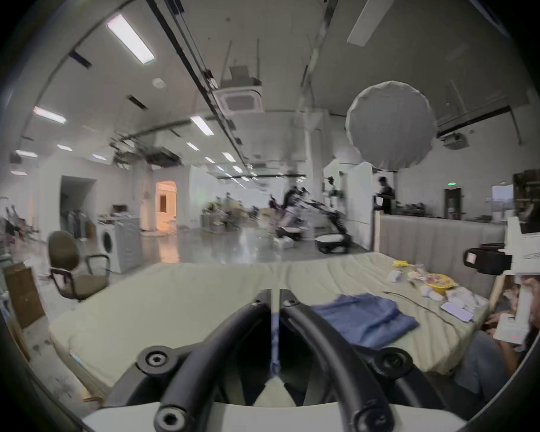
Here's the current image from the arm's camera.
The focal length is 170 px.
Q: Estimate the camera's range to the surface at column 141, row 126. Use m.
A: Looks like 5.569 m.
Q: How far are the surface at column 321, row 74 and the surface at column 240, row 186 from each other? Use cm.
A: The distance is about 584.8 cm.
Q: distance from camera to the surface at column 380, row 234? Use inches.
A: Maybe 50.2 in.
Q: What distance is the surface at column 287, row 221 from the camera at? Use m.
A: The camera is 4.444 m from the surface at column 287, row 221.
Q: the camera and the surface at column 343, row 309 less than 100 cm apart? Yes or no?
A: Yes.
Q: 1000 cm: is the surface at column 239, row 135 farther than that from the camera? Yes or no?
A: No.
